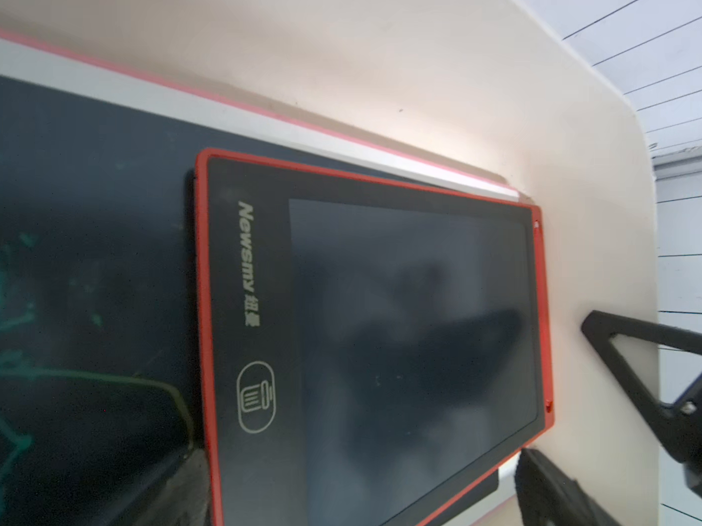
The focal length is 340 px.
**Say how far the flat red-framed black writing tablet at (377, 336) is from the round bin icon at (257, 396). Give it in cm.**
~5.3 cm

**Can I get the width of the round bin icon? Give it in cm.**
~1.2 cm

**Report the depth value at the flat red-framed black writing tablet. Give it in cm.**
~14.0 cm

